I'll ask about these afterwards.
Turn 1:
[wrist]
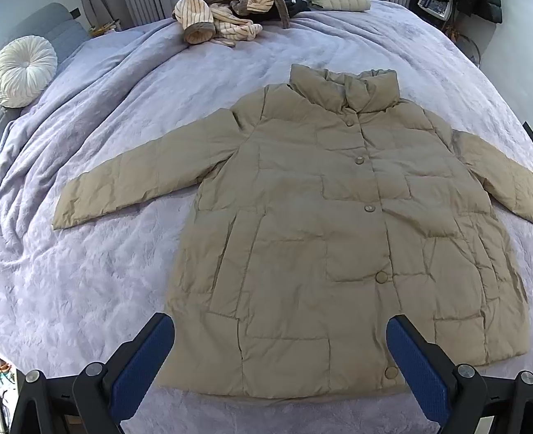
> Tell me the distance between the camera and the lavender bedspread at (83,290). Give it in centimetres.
35.5 centimeters
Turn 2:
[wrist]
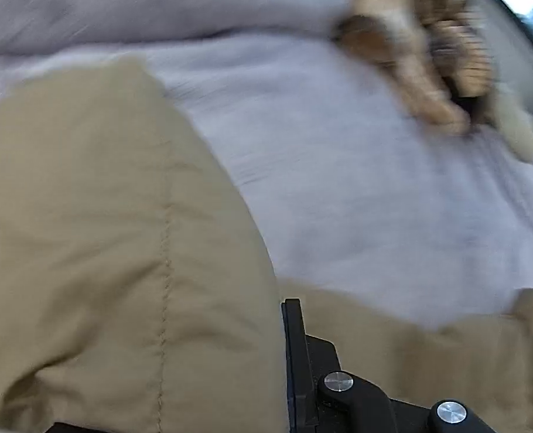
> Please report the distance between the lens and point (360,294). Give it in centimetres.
27.0 centimeters
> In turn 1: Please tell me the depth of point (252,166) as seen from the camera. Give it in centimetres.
40.7 centimeters
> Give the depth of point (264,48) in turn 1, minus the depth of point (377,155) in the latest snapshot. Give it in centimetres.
25.9 centimeters
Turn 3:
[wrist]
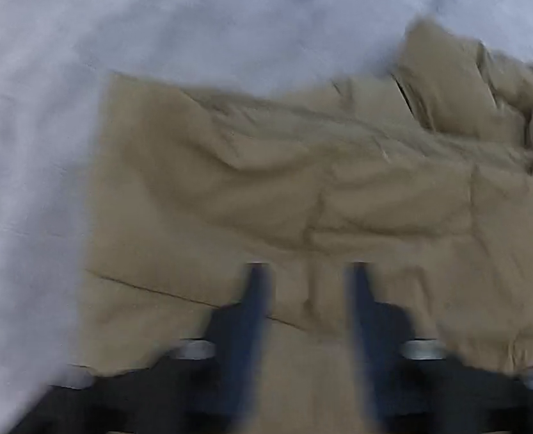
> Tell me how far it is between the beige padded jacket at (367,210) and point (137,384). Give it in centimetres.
17.2 centimeters
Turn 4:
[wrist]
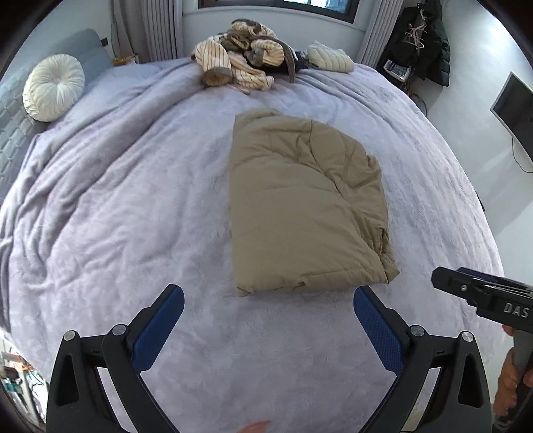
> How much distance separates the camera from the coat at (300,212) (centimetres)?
32.9 centimeters
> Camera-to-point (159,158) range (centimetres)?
46.5 centimeters
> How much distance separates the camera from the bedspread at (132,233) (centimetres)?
36.1 centimeters
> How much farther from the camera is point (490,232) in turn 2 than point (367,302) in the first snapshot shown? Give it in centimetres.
18.6 centimeters
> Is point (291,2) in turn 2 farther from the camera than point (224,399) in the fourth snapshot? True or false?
True
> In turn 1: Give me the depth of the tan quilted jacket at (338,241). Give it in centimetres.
32.7 centimeters
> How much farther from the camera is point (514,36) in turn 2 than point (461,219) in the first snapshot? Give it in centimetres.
93.1 centimeters
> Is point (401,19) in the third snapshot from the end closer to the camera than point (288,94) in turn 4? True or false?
True
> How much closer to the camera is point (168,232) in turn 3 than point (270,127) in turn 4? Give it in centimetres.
17.4 centimeters
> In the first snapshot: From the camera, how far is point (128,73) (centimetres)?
60.5 centimeters
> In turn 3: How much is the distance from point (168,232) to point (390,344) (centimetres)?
15.6 centimeters
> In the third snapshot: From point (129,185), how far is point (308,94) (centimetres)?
12.6 centimeters
